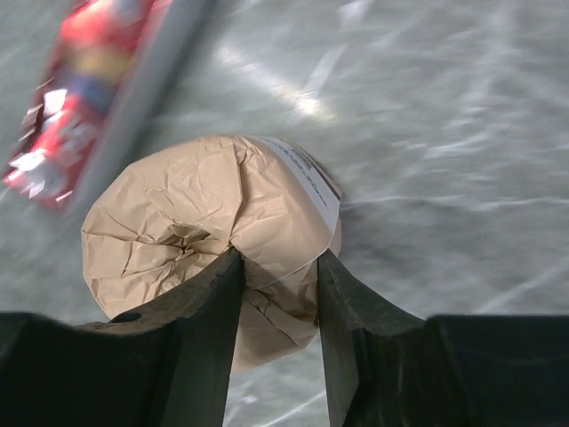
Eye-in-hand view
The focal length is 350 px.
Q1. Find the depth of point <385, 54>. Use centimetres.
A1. 22.3

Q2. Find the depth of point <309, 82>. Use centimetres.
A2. 23.4

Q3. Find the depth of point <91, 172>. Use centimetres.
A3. 23.4

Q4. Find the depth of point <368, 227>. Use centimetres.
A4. 24.2

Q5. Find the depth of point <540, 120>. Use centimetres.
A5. 21.3

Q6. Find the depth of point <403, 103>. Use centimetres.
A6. 22.6

